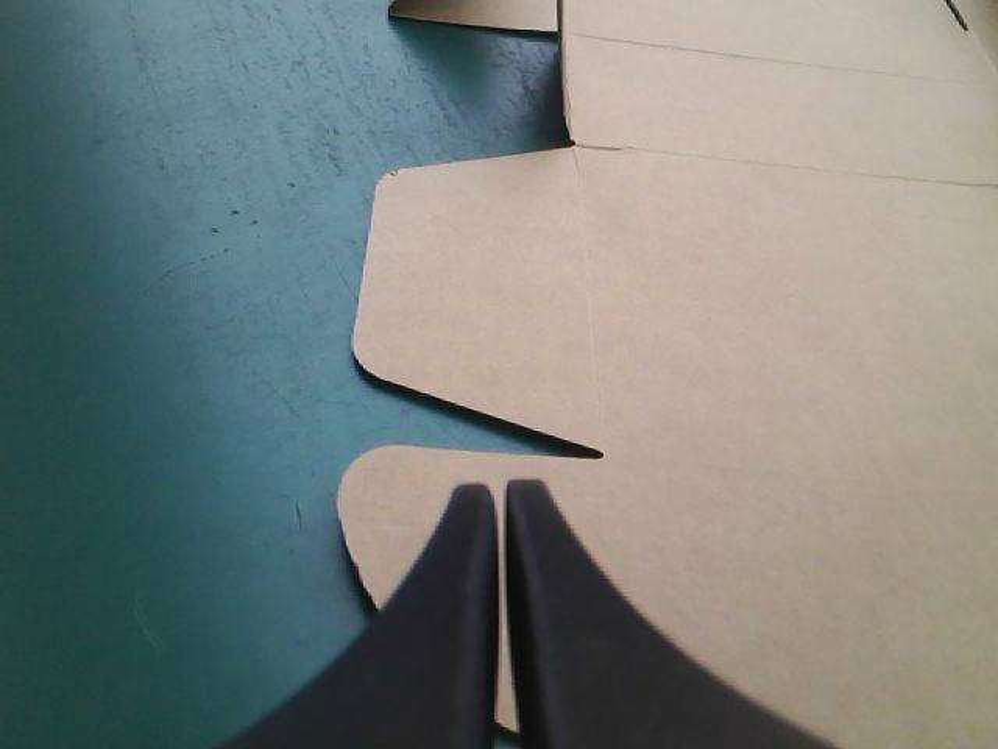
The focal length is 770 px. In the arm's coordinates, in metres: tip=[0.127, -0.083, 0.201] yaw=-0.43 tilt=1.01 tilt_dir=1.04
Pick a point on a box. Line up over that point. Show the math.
Box: pixel (749, 314)
Going straight down, the gripper lands at: (430, 720)
Error right in the picture ≈ 0.138 m
Error up in the picture ≈ 0.166 m
Picture right, in the arm's axes = (cos(yaw), sin(yaw)) = (cos(-0.43), sin(-0.43)) = (0.909, -0.417)
Picture up, in the arm's axes = (-sin(yaw), cos(yaw)) = (0.417, 0.909)
Move = error right · picture right + error up · picture up = 0.138 · (0.909, -0.417) + 0.166 · (0.417, 0.909) = (0.195, 0.093) m
Goal = tip + move = (0.127, -0.083) + (0.195, 0.093) = (0.322, 0.010) m
Length of the move = √(0.195² + 0.093²) = 0.216 m
Already lined up (within 0.02 m)? 0.216 ≥ 0.02, so no
